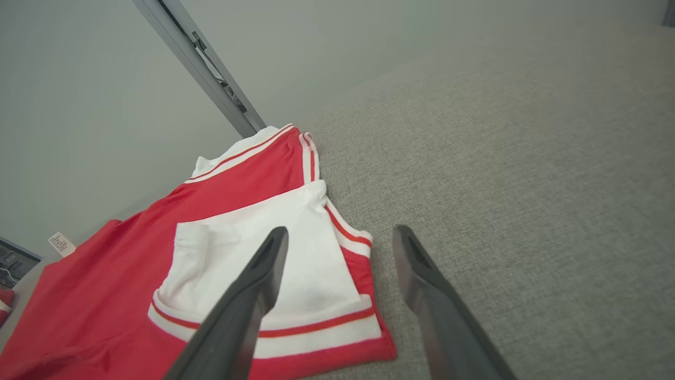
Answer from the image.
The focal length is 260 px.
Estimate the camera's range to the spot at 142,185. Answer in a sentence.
The spot at 142,185 appears at a camera distance of 745 millimeters.
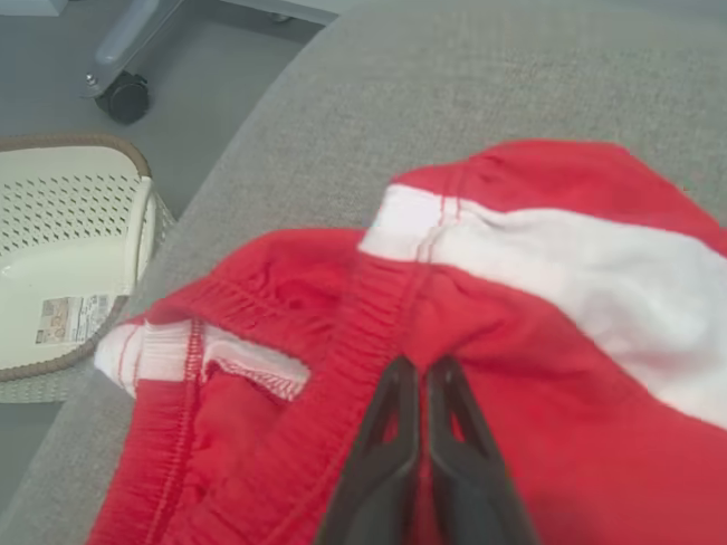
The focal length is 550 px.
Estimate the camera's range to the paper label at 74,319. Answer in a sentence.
The paper label at 74,319 appears at a camera distance of 566 millimeters.
